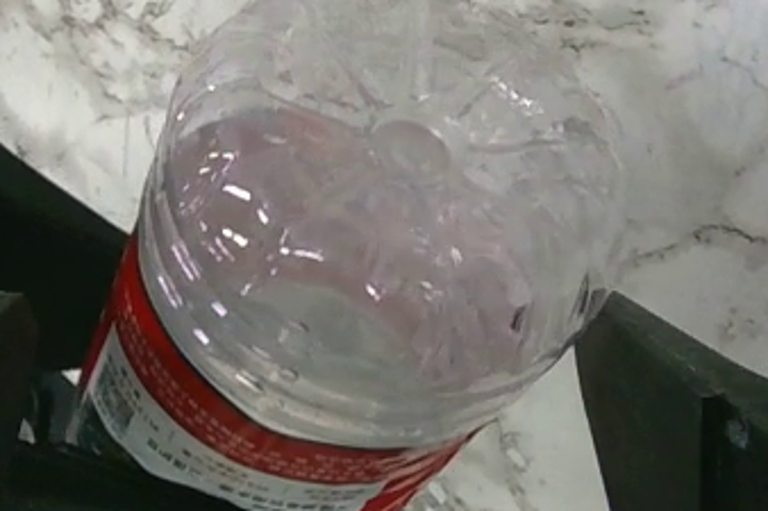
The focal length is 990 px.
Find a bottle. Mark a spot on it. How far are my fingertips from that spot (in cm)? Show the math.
Where the fingertips would meet: pixel (298, 310), depth: about 14.9 cm
Bottle: pixel (373, 260), depth: about 11.9 cm
Forward = object depth - fingertip depth = 11.9 - 14.9 = -3.0 cm
Right of the fingertips: about 1.0 cm
Down from the fingertips: about -1.0 cm
Total distance = sqrt(forward^2 + right^2 + down^2) = sqrt((-3.0)^2 + 1.0^2 + (-1.0)^2) = 3.3 cm
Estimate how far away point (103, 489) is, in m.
0.16
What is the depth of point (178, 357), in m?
0.14
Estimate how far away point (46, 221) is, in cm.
19.5
